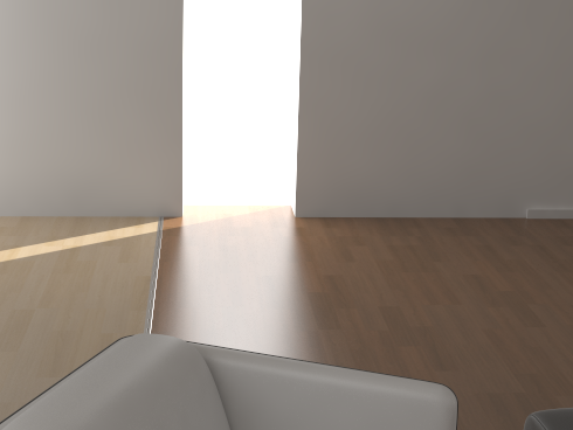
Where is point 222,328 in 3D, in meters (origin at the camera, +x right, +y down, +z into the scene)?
(-0.28, 0.51, 4.67)

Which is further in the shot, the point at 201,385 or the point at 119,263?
the point at 119,263

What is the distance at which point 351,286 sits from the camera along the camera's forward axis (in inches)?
207

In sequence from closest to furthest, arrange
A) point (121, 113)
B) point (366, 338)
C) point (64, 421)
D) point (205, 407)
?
point (64, 421) → point (205, 407) → point (366, 338) → point (121, 113)

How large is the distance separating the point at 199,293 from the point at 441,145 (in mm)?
2121

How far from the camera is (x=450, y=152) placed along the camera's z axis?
256 inches

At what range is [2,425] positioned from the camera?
2.31 metres

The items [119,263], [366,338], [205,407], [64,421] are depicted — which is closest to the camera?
[64,421]

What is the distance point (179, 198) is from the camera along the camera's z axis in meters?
6.43

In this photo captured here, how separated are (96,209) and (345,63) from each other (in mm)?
1766

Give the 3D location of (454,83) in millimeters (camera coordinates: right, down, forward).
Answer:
(1042, -817, 6376)

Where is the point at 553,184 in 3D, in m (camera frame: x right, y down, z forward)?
(1.72, -0.20, 6.60)

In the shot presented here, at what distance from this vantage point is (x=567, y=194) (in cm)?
663

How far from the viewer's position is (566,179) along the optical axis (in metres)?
6.61

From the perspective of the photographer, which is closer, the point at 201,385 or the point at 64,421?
the point at 64,421

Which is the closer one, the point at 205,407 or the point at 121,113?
the point at 205,407

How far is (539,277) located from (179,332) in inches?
79.5

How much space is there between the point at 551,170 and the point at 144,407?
185 inches

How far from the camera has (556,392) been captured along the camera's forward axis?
13.4ft

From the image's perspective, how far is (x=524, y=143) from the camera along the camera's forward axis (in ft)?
21.4

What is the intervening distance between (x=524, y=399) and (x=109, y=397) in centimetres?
215

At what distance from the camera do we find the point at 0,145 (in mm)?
6247

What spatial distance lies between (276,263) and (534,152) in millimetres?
1995
